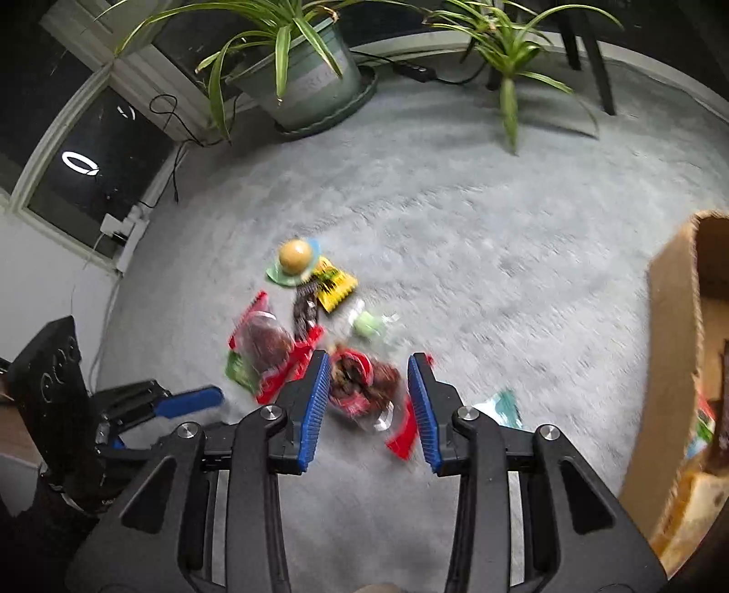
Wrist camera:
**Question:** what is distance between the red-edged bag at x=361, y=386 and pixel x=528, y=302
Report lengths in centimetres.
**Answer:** 10.3 centimetres.

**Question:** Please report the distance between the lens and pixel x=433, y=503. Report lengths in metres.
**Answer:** 0.120 metres.

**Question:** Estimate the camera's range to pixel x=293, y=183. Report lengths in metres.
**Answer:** 0.271 metres.

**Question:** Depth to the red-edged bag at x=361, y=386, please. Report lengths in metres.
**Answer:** 0.138 metres.

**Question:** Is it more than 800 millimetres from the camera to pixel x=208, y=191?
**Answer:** No.

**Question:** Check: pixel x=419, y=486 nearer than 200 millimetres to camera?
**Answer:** Yes.

